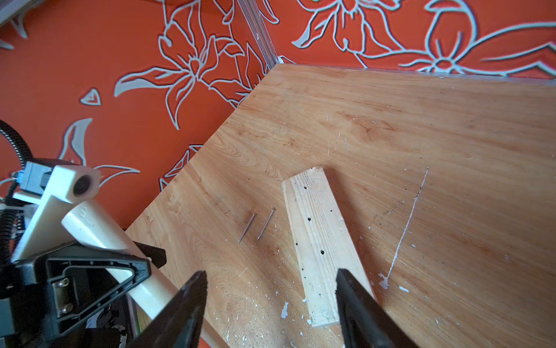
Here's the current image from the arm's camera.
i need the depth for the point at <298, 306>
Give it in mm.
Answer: 280 millimeters
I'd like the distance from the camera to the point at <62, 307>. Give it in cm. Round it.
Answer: 16 centimeters
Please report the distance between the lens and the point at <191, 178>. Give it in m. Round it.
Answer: 0.56 meters
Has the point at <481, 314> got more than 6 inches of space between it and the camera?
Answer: Yes
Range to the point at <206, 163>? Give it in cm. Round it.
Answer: 56 centimeters
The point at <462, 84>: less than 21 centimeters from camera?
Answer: No
